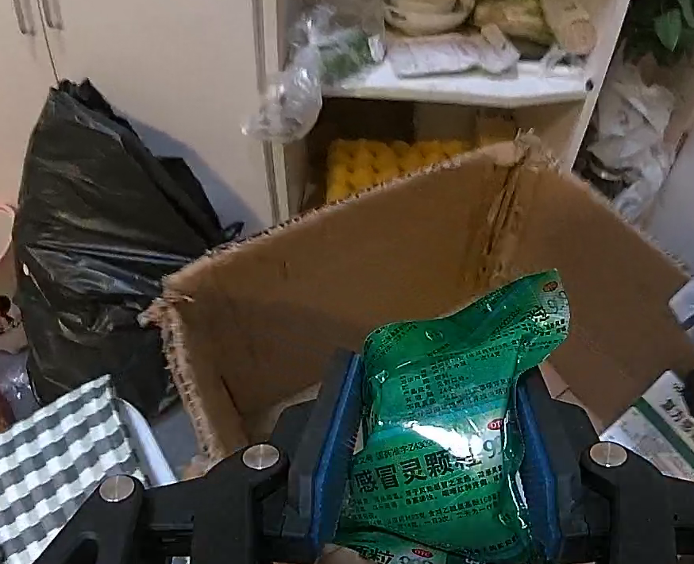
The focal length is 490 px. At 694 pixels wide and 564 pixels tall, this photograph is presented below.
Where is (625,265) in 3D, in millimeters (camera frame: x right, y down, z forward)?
(153, -7, 241)

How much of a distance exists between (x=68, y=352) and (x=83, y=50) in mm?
452

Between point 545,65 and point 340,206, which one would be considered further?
point 545,65

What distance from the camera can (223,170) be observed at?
29.12 inches

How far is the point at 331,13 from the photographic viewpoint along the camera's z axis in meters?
0.597

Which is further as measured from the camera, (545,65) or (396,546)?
(545,65)

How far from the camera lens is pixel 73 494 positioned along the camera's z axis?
0.235 metres

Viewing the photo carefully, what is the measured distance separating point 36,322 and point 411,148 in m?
0.798

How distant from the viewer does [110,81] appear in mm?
618

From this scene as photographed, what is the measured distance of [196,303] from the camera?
0.216 metres

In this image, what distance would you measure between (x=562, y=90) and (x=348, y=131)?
49.2 centimetres

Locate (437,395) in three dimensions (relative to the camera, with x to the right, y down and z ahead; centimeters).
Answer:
(1.9, 2.5, 10.5)

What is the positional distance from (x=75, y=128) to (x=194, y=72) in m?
0.186

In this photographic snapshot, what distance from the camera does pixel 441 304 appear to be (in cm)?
35.6

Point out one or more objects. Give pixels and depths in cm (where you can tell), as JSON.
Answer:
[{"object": "green-and-white medicine box", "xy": [665, 435], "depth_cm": 20.2}, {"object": "checked cloth", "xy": [13, 459]}, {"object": "green medicine packet", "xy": [462, 411], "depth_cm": 10.0}, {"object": "open cardboard box", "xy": [307, 300], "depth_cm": 26.5}, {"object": "black rubbish bag", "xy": [93, 221], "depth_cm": 63.7}]

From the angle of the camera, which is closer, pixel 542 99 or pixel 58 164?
pixel 58 164

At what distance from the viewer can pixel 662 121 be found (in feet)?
2.562

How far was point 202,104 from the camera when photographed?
2.130 feet
